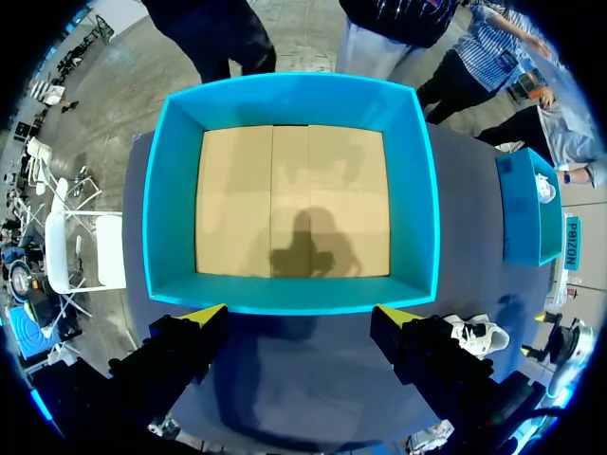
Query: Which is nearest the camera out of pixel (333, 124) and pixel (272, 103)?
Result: pixel (272, 103)
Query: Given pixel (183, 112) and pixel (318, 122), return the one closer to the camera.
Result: pixel (183, 112)
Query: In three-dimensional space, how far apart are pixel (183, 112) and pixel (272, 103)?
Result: 153mm
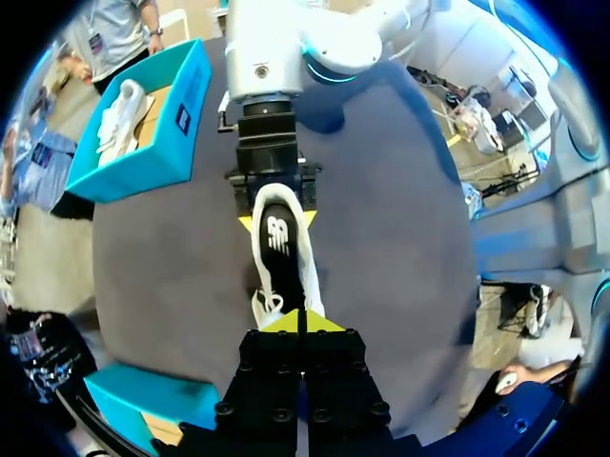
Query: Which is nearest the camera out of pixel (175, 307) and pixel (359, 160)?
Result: pixel (175, 307)
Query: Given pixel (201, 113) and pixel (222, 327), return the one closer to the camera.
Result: pixel (222, 327)
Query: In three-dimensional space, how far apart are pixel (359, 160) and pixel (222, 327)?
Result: 414mm
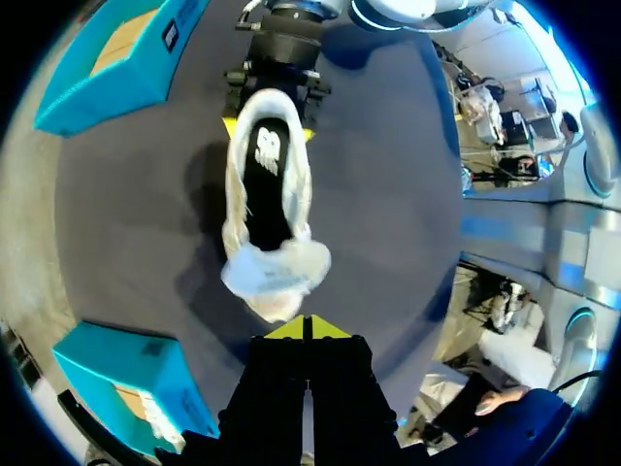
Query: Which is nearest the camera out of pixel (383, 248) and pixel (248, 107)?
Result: pixel (248, 107)
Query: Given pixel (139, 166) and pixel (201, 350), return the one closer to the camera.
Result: pixel (139, 166)
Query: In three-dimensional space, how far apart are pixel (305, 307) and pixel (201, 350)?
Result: 213mm
